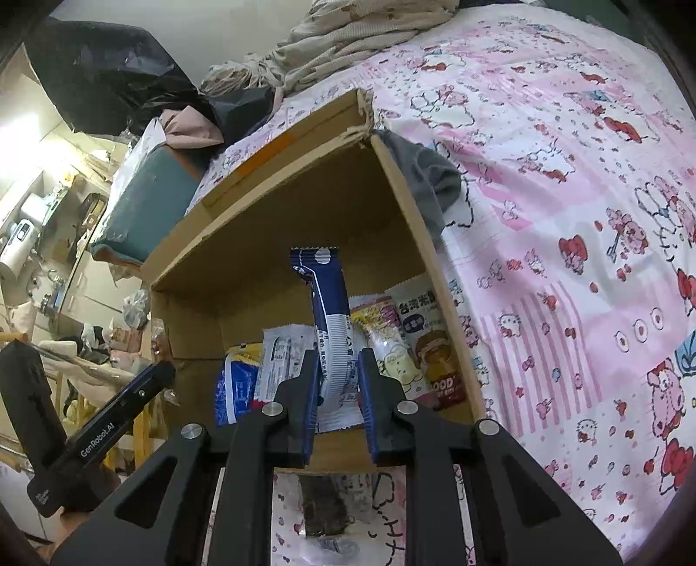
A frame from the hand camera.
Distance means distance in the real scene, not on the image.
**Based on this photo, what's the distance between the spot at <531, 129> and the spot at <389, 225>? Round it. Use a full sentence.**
The Euclidean distance from the spot at <531, 129> to the spot at <389, 225> measures 22 cm.

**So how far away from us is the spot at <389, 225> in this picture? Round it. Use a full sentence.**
The range from the camera to the spot at <389, 225> is 23 cm.

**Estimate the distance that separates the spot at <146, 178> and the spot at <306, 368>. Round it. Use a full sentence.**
Measured point to point, the spot at <146, 178> and the spot at <306, 368> are 76 cm apart.

